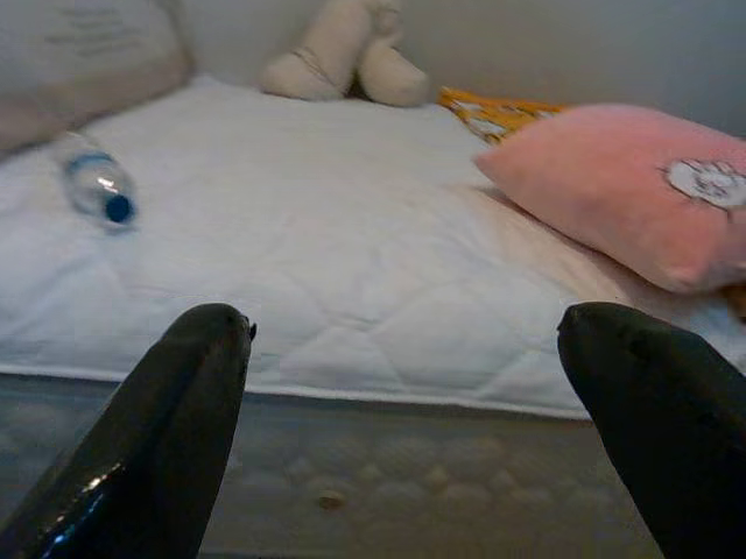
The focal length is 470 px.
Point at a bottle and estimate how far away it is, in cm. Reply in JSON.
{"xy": [99, 186], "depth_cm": 49.8}
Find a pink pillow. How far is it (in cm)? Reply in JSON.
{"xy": [644, 185], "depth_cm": 49.9}
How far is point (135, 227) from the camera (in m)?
0.51
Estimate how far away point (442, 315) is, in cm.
46.4
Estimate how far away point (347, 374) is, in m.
0.43
